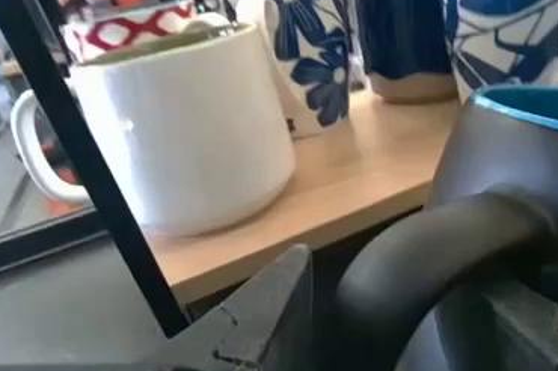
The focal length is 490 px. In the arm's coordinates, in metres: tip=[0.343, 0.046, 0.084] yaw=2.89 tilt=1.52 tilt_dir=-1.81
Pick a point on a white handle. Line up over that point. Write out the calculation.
White handle: pixel (58, 189)
Where the gripper would land: below the image
Gap right in the image ≈ -0.163 m
Gap up in the image ≈ 0.149 m
Image right, in the arm's axes = (cos(yaw), sin(yaw)) = (cos(2.89), sin(2.89)) = (-0.969, 0.249)
Image up, in the arm's axes = (-sin(yaw), cos(yaw)) = (-0.249, -0.969)
Move = gap right × image right + gap up × image up = -0.163 × (-0.969, 0.249) + 0.149 × (-0.249, -0.969) = (0.121, -0.185) m
New position = tip + move = (0.343, 0.046) + (0.121, -0.185) = (0.464, -0.139) m
Length of the move = √(0.121² + (-0.185)²) = 0.221 m
Lined up already (within 0.02 m)? 0.221 ≥ 0.02, so no
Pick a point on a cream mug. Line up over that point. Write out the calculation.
Cream mug: pixel (175, 92)
Where the gripper would land: below the image
Gap right in the image ≈ -0.076 m
Gap up in the image ≈ 0.118 m
Image right, in the arm's axes = (cos(yaw), sin(yaw)) = (cos(2.89), sin(2.89)) = (-0.969, 0.249)
Image up, in the arm's axes = (-sin(yaw), cos(yaw)) = (-0.249, -0.969)
Move = gap right × image right + gap up × image up = -0.076 × (-0.969, 0.249) + 0.118 × (-0.249, -0.969) = (0.044, -0.133) m
New position = tip + move = (0.343, 0.046) + (0.044, -0.133) = (0.387, -0.087) m
Length of the move = √(0.044² + (-0.133)²) = 0.140 m
Lined up already (within 0.02 m)? 0.140 ≥ 0.02, so no
